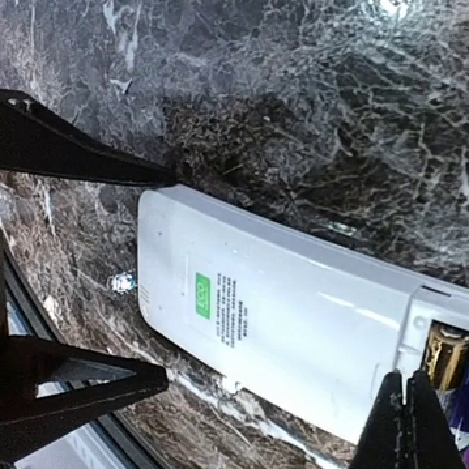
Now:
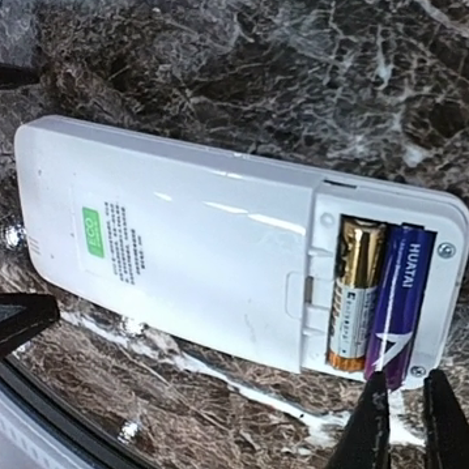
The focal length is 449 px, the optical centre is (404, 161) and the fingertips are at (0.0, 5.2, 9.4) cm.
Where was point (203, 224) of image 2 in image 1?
[309, 309]
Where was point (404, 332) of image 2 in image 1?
out of view
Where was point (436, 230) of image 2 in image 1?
out of view
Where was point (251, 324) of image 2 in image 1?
[336, 402]
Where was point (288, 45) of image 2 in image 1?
[382, 161]
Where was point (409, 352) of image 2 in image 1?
out of view
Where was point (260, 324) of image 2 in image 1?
[344, 403]
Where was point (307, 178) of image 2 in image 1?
[407, 282]
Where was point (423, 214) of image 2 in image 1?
out of view
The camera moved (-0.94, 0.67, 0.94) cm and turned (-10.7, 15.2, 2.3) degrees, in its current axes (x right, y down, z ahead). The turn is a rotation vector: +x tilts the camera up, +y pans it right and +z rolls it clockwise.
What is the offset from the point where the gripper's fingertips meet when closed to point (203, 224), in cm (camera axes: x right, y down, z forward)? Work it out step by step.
Match in image 1: (309, 309)
Lens distortion: too large to triangulate
Depth: about 9.8 cm
Right of the camera: about -4.8 cm
Down from the camera: about 1.5 cm
From the fingertips = (right, down, depth) - fingertips = (-4.8, 1.5, 9.8) - (0.0, 5.2, 9.4) = (-4.8, -3.7, 0.4) cm
Between the fingers? no
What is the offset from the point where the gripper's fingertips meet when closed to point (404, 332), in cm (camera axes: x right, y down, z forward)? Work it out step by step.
Match in image 1: out of view, so can't triangulate
Depth: about 10.1 cm
Right of the camera: about 0.0 cm
Down from the camera: about 4.0 cm
From the fingertips = (right, down, depth) - fingertips = (0.0, 4.0, 10.1) - (0.0, 5.2, 9.4) = (0.0, -1.2, 0.7) cm
Between the fingers? maybe
